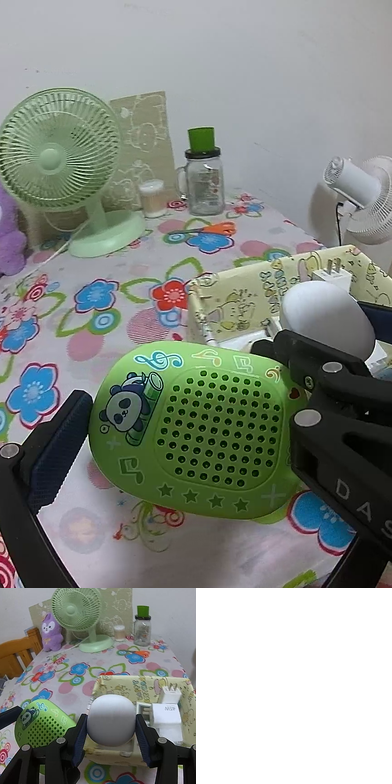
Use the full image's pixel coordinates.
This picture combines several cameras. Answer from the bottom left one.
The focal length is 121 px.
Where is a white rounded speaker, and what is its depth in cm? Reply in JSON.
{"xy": [111, 719], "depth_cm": 10.6}
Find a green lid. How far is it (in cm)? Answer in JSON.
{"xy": [143, 611], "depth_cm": 41.4}
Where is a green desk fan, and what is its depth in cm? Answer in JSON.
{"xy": [77, 607], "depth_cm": 33.9}
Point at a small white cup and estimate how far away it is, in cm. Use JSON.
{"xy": [119, 632], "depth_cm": 54.5}
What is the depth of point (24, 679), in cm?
43.4
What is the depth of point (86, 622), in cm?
39.8
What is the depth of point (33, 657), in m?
0.725
